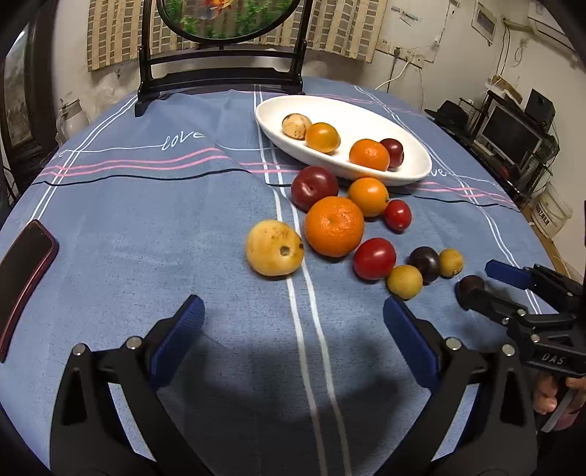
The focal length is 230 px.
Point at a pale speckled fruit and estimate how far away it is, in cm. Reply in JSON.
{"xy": [275, 252], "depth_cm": 13.6}
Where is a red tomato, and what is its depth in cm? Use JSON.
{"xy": [375, 256], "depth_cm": 14.9}
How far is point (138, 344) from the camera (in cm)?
6.1
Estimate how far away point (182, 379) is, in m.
0.095
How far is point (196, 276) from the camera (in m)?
0.141
